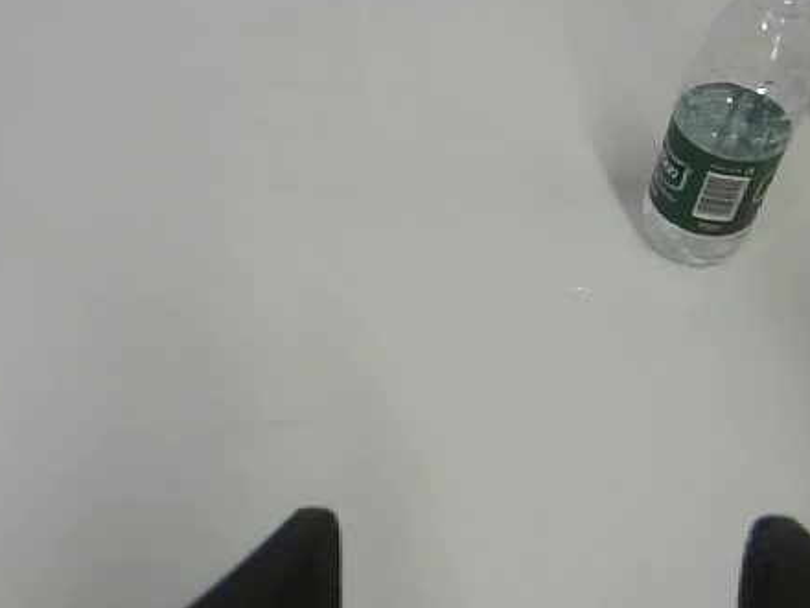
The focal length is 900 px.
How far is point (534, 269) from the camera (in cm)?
45.2
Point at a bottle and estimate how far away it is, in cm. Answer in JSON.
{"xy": [748, 83], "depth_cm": 38.1}
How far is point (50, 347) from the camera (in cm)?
39.1
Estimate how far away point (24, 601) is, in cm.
32.6
